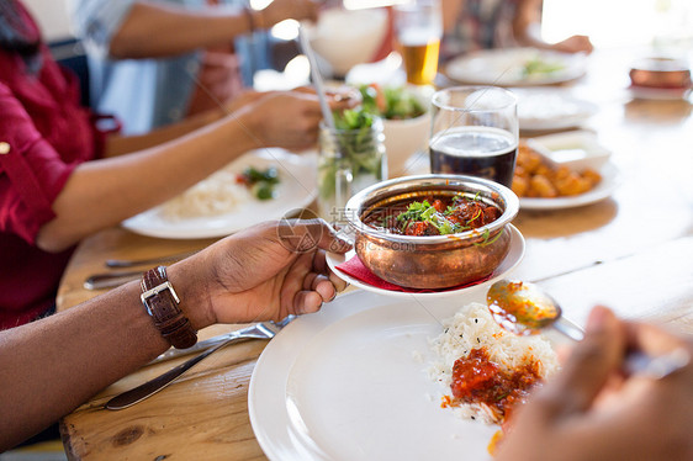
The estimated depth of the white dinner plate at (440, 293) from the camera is 0.623 metres.
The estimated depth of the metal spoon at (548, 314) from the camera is 0.570 metres.
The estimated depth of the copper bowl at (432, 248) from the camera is 0.608 metres.
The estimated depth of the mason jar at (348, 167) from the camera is 0.872 metres.
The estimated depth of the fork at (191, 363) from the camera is 0.676 metres.
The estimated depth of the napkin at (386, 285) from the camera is 0.648 metres.
